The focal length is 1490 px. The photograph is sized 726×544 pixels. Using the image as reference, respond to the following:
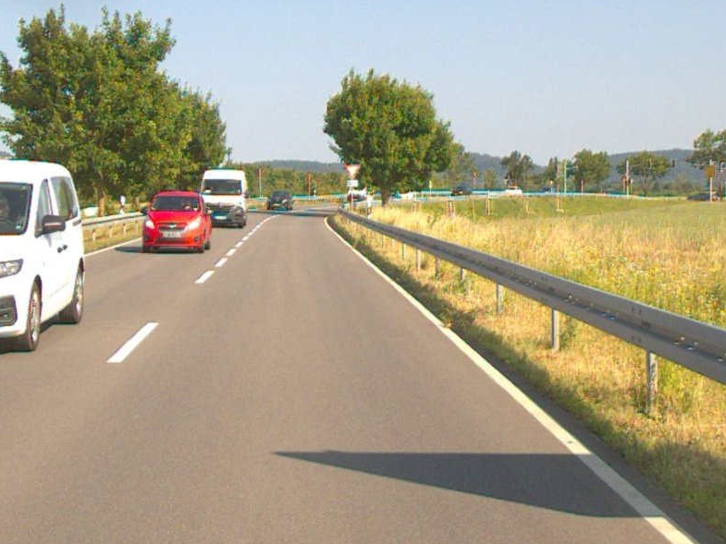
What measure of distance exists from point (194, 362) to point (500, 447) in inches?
198

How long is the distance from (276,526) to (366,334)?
31.2 ft

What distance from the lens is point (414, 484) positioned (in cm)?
814

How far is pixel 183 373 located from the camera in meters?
12.8

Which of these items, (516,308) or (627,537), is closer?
(627,537)

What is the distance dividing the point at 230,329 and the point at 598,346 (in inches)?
162

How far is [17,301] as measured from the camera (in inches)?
572

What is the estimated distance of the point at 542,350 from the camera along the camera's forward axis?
14.4 meters

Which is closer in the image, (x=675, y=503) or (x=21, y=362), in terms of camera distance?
(x=675, y=503)

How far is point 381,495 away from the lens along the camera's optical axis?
771 centimetres

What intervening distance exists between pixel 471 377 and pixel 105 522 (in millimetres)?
6115

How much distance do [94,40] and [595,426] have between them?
64.3 m

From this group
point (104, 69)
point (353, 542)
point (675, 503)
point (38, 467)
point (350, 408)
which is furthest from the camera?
point (104, 69)

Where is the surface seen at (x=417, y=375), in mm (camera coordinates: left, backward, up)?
(-461, -12652, -832)

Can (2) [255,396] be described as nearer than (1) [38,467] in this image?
No

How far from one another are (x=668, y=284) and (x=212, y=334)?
5493 millimetres

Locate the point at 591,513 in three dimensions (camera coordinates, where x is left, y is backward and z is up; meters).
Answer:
(-1.11, -7.40, -1.13)

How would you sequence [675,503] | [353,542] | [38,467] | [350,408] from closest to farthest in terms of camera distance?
[353,542], [675,503], [38,467], [350,408]

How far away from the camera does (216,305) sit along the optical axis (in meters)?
20.4

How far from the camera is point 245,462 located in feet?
28.3

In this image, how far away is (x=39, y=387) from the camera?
11.8 meters

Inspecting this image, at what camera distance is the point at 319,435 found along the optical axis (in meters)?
9.55

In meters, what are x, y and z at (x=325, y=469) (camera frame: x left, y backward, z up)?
(0.21, -8.48, -1.06)
